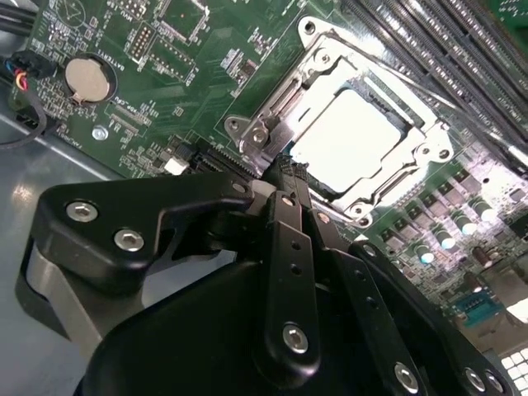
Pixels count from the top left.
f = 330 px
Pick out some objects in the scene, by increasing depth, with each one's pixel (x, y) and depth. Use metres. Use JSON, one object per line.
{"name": "silver screw", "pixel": [293, 337], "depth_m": 0.063}
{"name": "silver screw", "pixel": [403, 374], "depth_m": 0.065}
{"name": "silver screw", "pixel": [129, 240], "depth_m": 0.071}
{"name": "silver screw", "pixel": [79, 211], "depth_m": 0.071}
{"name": "silver screw", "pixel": [473, 378], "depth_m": 0.076}
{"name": "silver screw", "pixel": [490, 376], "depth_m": 0.080}
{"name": "silver screw", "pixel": [322, 216], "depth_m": 0.127}
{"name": "black memory slot", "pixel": [407, 32], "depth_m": 0.138}
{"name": "black memory slot", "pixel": [484, 55], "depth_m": 0.142}
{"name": "black memory slot", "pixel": [498, 91], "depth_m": 0.150}
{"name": "green motherboard", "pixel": [180, 67], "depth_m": 0.150}
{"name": "silver screw", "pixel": [99, 133], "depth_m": 0.166}
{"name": "silver cylindrical capacitor", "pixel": [486, 212], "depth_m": 0.177}
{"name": "silver cylindrical capacitor", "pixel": [465, 225], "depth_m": 0.182}
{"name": "silver cylindrical capacitor", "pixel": [446, 241], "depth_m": 0.188}
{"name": "silver cylindrical capacitor", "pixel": [424, 253], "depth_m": 0.194}
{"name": "silver cylindrical capacitor", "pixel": [478, 253], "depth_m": 0.197}

